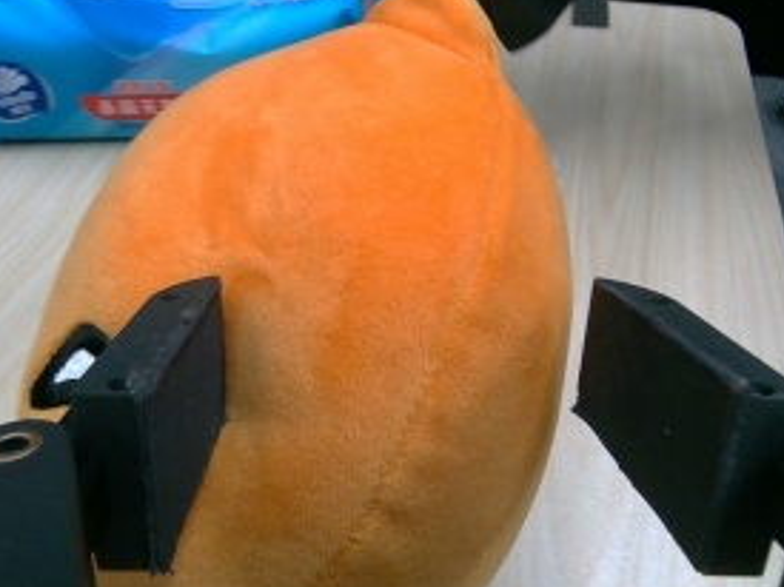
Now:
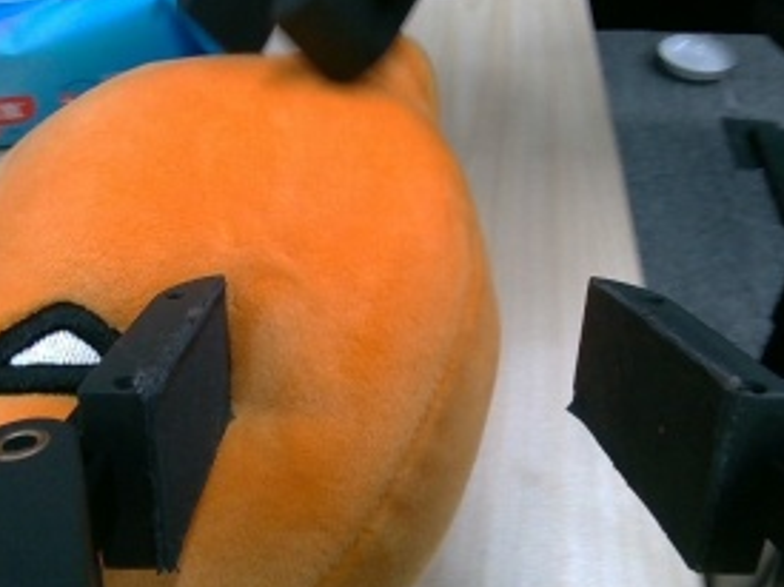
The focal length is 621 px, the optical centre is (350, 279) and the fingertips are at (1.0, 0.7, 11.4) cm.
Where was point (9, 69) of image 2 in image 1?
[200, 67]
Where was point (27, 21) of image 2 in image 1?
[220, 25]
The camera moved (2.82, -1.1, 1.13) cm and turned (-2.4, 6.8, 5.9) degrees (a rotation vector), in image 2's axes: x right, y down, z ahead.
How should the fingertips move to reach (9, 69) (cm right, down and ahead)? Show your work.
Match in image 1: (200, 67)
Lens distortion: small
With the camera's turn undone = (200, 67) rotated by (2.4, -6.8, -5.9) degrees = (92, 50)
Shift in x = 92 − 9 = 83 px
Pixels from centre = 92 − 350 = -258 px
Depth = (focal length × move right − pixels from centre × move ahead) ÷ shift = (621 × 2.82 − (-258) × 1.13) ÷ 83 = (1751.22 − (-291.54)) ÷ 83 = 2042.76 ÷ 83 = 24.6 cm
Right of the camera = (x − centre x) × depth ÷ focal length = (9 − 350) × 24.6 ÷ 621 = -13.5 cm
Down from the camera = (y − centre y) × depth ÷ focal length = (69 − 279) × 24.6 ÷ 621 = -8.3 cm
From the fingertips = (right, down, depth) − fingertips = (-13.5, -8.3, 24.6) − (1.0, 0.7, 11.4) = (-14.5, -9.0, 13.2) cm
Between the fingers? no
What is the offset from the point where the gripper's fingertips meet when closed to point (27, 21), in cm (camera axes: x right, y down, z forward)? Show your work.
Match in image 1: (220, 25)
Lens distortion: small
With the camera's turn undone = (220, 25) rotated by (2.4, -6.8, -5.9) degrees = (109, 4)
Shift in x = 109 − 27 = 82 px
Pixels from centre = 109 − 350 = -241 px
Depth = (focal length × move right − pixels from centre × move ahead) ÷ shift = (621 × 2.82 − (-241) × 1.13) ÷ 82 = (1751.22 − (-272.33)) ÷ 82 = 2023.55 ÷ 82 = 24.7 cm
Right of the camera ≈ -13.1 cm
Down from the camera ≈ -10.4 cm
From the fingertips = (right, down, depth) − fingertips = (-13.1, -10.4, 24.7) − (1.0, 0.7, 11.4) = (-14.1, -11.1, 13.3) cm
Between the fingers? no
